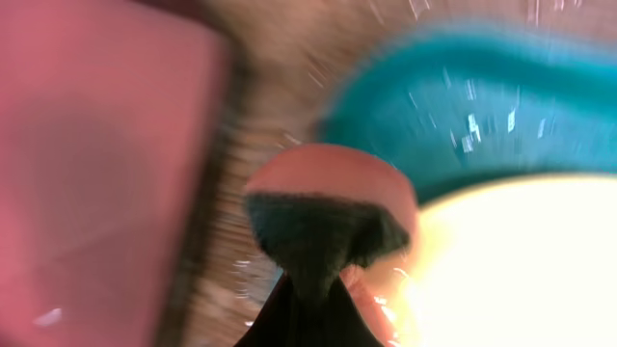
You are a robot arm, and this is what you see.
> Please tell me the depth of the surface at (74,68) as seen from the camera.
16.9 centimetres
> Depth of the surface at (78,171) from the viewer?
18.1 centimetres
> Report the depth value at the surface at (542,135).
11.8 centimetres
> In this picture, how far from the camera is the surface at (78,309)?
20.0 centimetres
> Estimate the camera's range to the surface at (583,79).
11.3 centimetres
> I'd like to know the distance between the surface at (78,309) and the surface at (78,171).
9.3 centimetres
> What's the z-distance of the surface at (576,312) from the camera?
12.4 centimetres
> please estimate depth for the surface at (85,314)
19.9 centimetres
